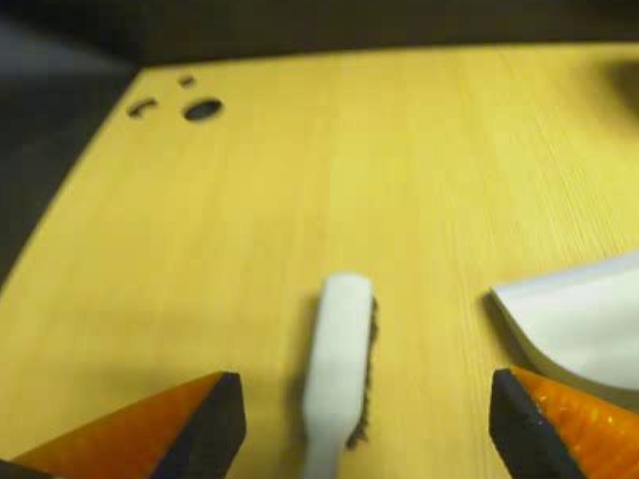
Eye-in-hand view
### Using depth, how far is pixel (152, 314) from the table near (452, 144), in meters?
0.28 m

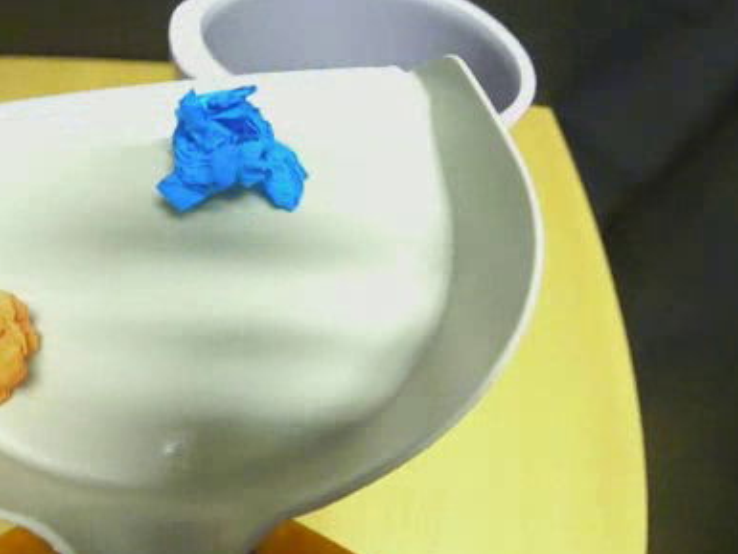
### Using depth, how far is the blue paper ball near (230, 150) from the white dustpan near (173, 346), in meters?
0.06 m

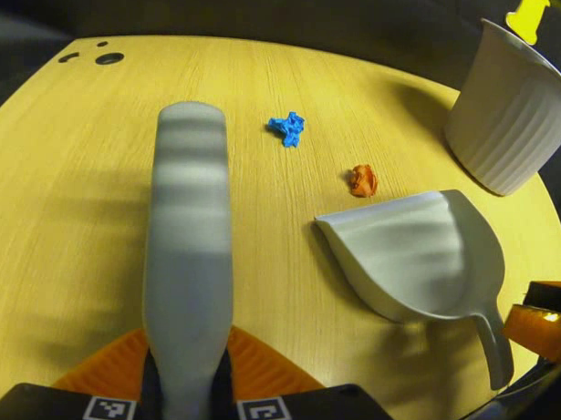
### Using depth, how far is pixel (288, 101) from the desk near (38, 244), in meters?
0.38 m

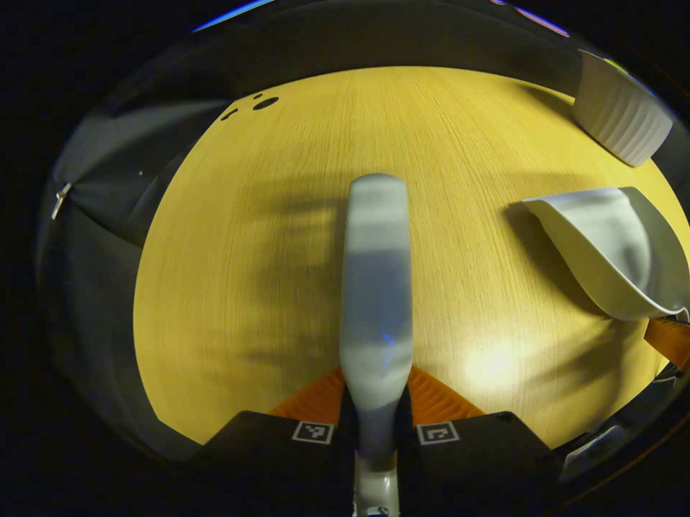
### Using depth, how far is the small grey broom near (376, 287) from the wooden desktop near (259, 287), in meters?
0.13 m

